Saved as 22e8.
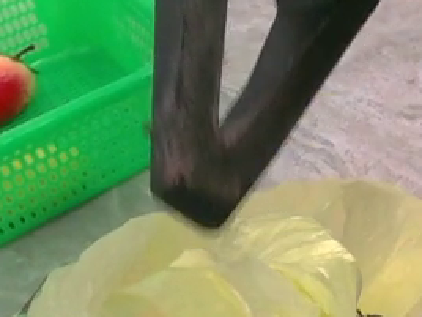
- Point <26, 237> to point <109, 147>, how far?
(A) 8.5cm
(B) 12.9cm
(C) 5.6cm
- (A)
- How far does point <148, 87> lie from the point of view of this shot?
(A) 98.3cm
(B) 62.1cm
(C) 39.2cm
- (C)
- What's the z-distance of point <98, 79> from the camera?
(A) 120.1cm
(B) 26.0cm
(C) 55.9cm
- (C)
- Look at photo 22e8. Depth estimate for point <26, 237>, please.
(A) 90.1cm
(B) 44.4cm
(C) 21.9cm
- (B)
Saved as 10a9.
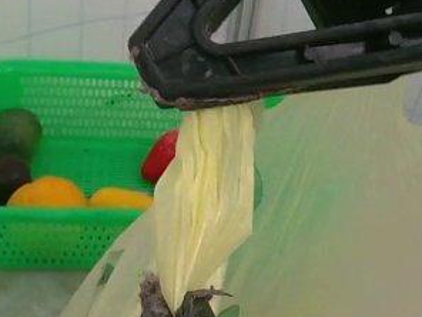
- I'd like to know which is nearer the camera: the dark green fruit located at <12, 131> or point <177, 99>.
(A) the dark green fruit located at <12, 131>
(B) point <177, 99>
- (B)
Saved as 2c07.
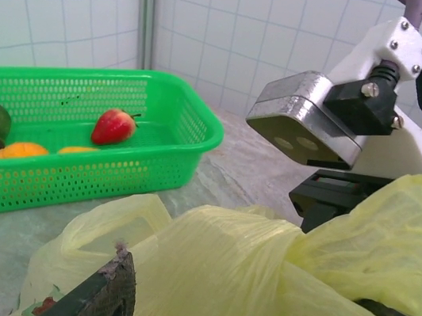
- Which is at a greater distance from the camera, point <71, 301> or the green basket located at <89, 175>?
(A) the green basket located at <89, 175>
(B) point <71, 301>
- (A)
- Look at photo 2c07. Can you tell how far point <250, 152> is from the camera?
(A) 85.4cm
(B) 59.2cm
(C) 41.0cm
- (B)
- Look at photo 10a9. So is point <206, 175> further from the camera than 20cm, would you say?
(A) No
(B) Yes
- (A)
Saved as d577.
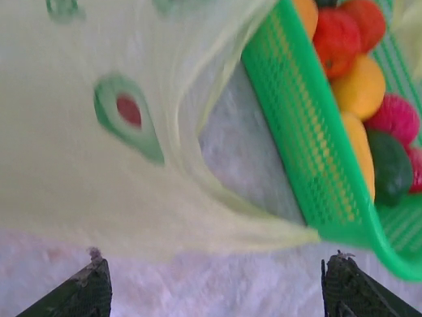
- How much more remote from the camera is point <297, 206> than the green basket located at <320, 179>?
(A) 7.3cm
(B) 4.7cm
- (B)
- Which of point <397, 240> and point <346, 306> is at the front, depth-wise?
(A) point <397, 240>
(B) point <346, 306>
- (B)
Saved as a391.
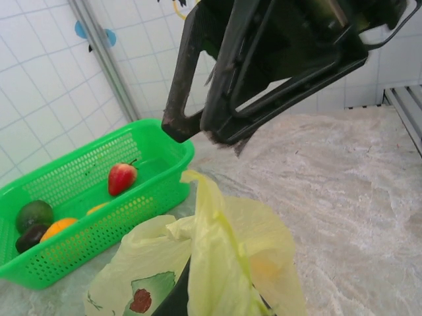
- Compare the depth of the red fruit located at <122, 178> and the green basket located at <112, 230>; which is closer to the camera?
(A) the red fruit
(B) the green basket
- (B)
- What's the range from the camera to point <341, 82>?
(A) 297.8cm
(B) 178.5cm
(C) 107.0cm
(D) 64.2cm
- (D)
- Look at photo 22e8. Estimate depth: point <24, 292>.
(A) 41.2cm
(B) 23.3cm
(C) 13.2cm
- (A)
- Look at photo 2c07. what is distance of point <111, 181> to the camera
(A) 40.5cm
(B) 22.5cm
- (A)
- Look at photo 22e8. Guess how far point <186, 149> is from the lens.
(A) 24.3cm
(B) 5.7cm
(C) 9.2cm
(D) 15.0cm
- (C)
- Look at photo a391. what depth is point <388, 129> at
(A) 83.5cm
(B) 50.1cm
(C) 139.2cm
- (B)
